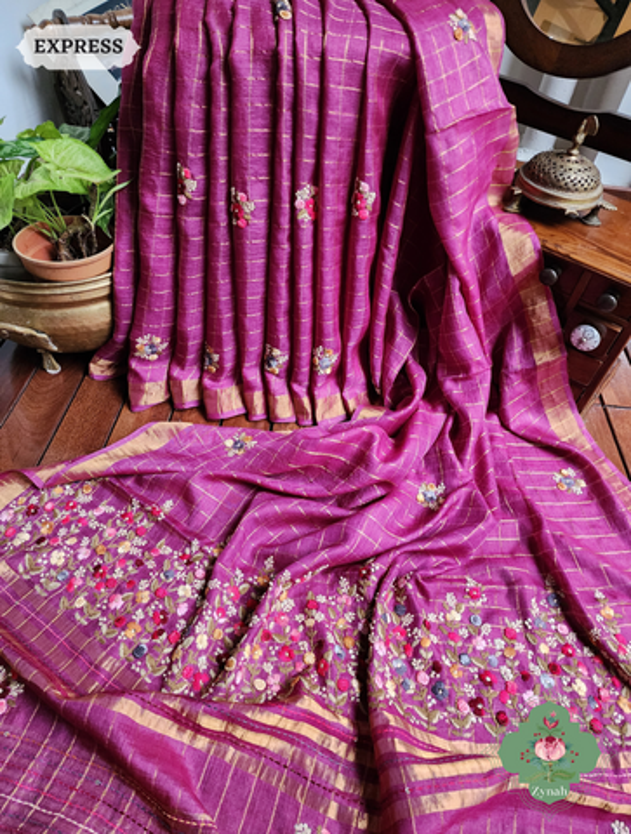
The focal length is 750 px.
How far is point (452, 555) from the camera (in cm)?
96.7
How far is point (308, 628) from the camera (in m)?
0.895
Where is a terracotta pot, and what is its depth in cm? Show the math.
Position in the image: (59, 270)
Opposite edges: (14, 249), (110, 264)
Apparent size = sqrt((110 - 14)**2 + (264 - 249)**2) = 97 px
Real size ~ 13.7 cm
Depth = focal length * real size / apparent size = 750 * 13.7 / 97 = 105.9 cm
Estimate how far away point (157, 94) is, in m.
0.919
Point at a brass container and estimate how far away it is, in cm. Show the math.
Position in the image: (564, 181)
Opposite edges: (504, 205), (598, 171)
Apparent size = sqrt((598 - 504)**2 + (205 - 171)**2) = 100 px
Real size ~ 13.6 cm
Depth = focal length * real size / apparent size = 750 * 13.6 / 100 = 102.0 cm
